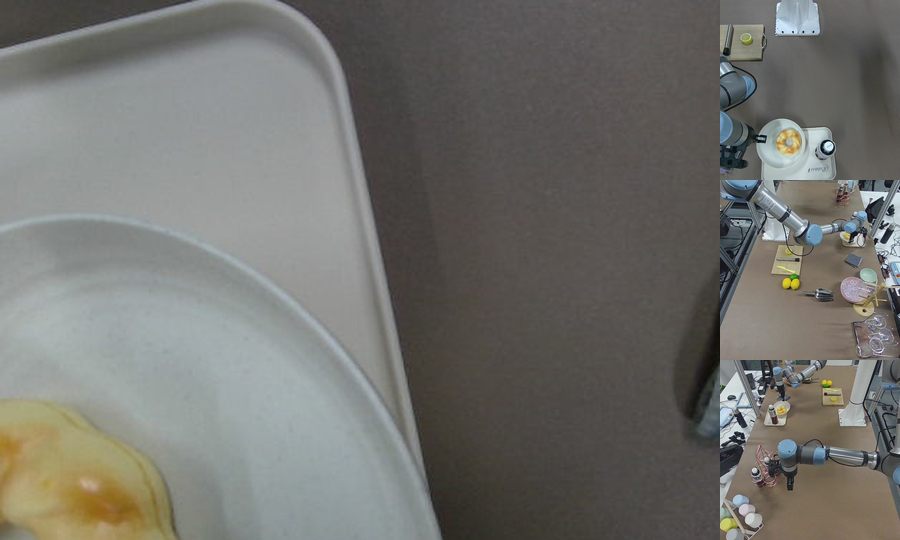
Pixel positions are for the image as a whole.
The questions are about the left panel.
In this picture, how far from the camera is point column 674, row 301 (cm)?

Maybe 19.9 centimetres.

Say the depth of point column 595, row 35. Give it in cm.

Depth: 19.8 centimetres.

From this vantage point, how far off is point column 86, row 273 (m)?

Somewhere near 0.192 metres.

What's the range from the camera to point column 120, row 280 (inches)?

That's 7.5 inches.

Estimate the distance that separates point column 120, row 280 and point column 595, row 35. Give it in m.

I get 0.158 metres.

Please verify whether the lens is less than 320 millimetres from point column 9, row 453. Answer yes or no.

Yes.

